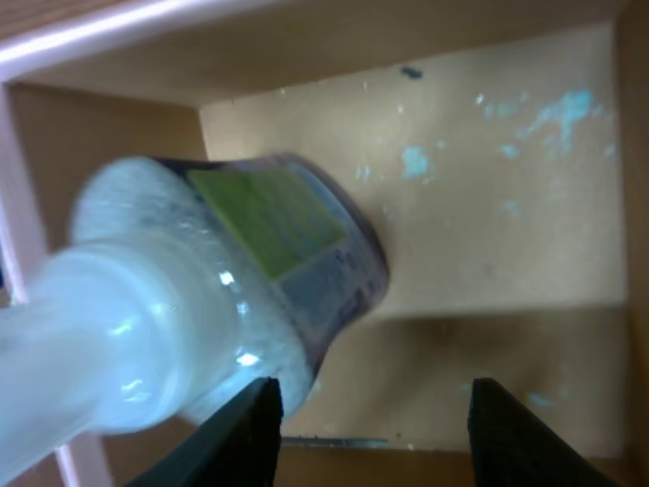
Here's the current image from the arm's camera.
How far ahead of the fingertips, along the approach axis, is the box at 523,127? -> 10.7 cm
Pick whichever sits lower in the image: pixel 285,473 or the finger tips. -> pixel 285,473
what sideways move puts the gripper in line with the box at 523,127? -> right by 6.2 cm
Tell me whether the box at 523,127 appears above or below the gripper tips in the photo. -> above
